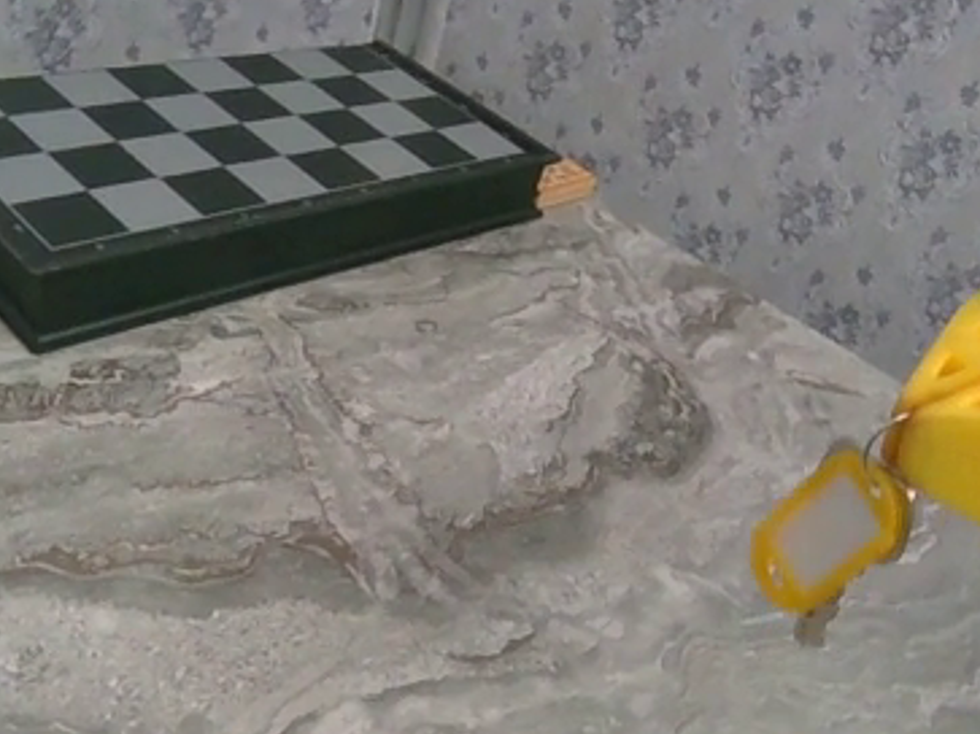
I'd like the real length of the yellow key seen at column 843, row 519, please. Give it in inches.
1.4 inches
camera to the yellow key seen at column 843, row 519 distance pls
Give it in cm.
20.4 centimetres
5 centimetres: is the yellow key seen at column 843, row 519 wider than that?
no
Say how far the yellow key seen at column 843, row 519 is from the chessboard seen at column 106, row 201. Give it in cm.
41.0 centimetres
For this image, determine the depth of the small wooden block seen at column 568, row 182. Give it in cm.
71.6 centimetres
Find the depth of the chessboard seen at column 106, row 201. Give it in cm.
50.6 centimetres
